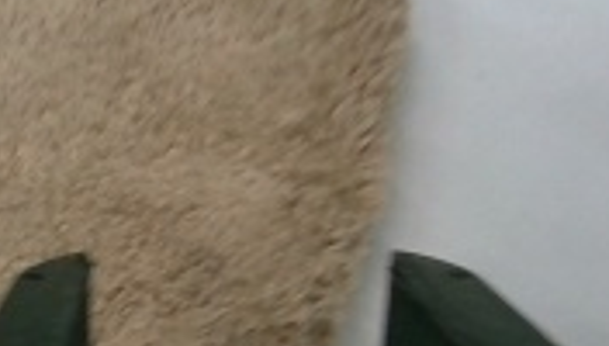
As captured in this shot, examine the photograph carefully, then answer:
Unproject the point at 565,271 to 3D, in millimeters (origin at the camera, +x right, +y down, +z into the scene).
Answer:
(47, 19, 148)

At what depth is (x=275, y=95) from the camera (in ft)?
0.518

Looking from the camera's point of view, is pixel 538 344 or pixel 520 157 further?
pixel 520 157

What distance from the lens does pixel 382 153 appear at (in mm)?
150

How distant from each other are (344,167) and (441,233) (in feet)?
0.079

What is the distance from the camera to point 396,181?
0.162 metres

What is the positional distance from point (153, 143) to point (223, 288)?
3.6cm

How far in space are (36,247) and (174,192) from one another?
0.096 feet

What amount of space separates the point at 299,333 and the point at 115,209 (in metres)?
0.044

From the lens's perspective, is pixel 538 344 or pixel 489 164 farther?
pixel 489 164

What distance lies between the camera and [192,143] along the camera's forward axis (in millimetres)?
154

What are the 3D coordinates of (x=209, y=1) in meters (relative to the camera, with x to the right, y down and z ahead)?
(-0.022, -0.039, 0.176)

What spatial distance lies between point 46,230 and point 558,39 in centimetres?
12.0

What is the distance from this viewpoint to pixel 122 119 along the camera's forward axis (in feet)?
0.519

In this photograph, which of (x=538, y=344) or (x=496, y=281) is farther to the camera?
(x=496, y=281)

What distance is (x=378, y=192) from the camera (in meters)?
0.146

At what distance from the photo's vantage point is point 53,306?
0.268 feet

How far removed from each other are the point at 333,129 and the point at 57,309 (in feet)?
0.267

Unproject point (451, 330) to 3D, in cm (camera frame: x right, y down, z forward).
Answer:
(1.5, 1.7, 8.1)

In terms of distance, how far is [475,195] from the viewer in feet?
0.522

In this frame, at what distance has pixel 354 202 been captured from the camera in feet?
0.475
